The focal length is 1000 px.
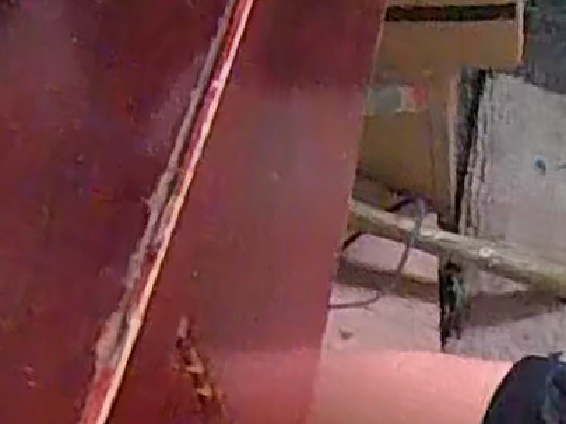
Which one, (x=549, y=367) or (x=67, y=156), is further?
(x=549, y=367)

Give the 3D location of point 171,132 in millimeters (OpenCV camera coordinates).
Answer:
(-34, -24, 308)

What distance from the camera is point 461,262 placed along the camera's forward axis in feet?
3.426

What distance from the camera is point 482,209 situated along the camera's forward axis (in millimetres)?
1177

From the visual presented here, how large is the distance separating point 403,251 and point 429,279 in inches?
2.11

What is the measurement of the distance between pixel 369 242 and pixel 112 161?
69.9cm

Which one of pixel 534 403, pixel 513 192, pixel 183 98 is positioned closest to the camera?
pixel 183 98

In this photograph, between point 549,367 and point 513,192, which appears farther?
point 513,192

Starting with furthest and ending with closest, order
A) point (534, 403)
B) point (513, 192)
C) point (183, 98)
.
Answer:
1. point (513, 192)
2. point (534, 403)
3. point (183, 98)

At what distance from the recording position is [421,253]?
101.9cm

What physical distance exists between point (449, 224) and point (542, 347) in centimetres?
16.7

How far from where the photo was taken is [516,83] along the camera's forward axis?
49.38 inches

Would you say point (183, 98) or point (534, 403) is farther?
point (534, 403)

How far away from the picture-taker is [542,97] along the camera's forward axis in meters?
1.257

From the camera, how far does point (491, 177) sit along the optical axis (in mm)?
1209

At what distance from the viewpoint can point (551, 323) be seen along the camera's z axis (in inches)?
42.08

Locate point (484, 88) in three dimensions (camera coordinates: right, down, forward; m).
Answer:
(0.256, -0.156, 1.244)

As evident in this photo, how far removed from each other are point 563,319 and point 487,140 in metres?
0.263

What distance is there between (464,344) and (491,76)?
1.220ft

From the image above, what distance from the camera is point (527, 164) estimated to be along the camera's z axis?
1218 millimetres

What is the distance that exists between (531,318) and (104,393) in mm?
925

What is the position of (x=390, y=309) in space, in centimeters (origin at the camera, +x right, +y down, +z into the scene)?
(10.8, 9.8, 99.9)

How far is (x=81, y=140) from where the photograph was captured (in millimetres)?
309
